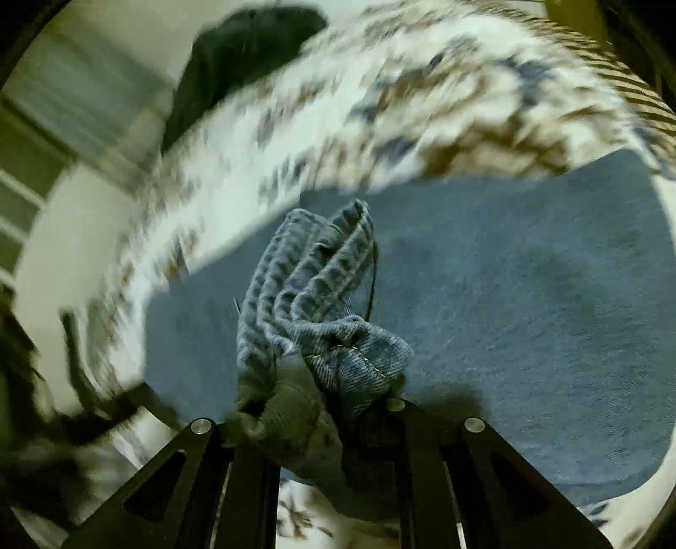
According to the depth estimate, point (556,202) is 14.5 centimetres from the camera.
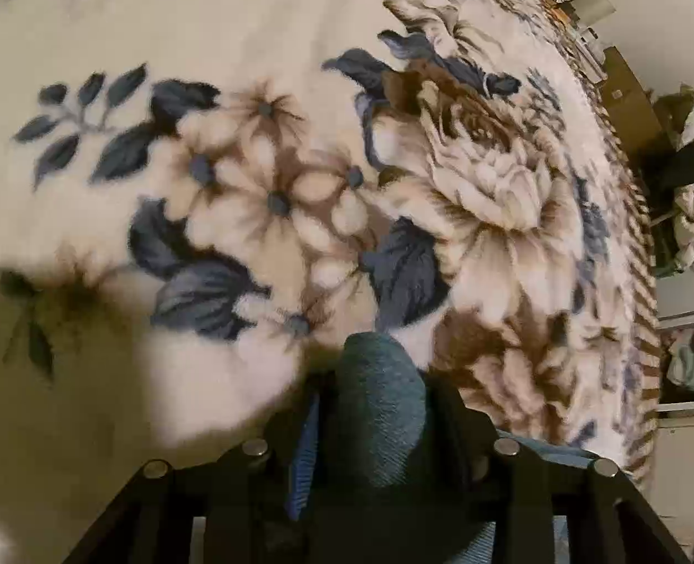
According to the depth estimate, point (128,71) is 10.7 centimetres from the camera.
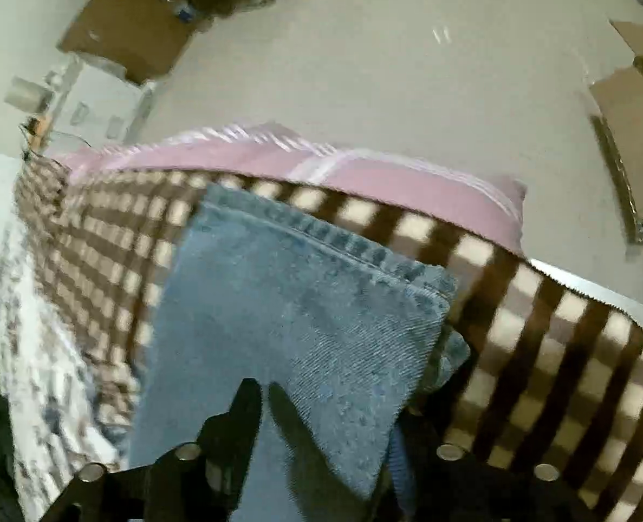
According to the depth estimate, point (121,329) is 28.8 centimetres from the camera.
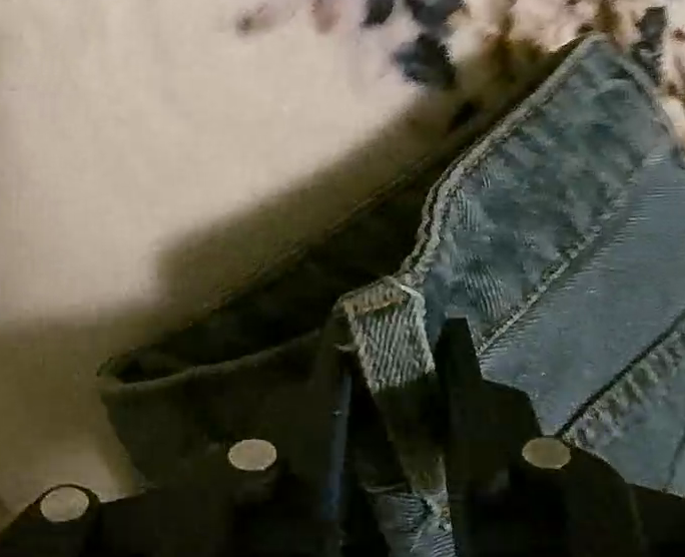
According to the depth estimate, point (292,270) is 15.6 centimetres from the camera.
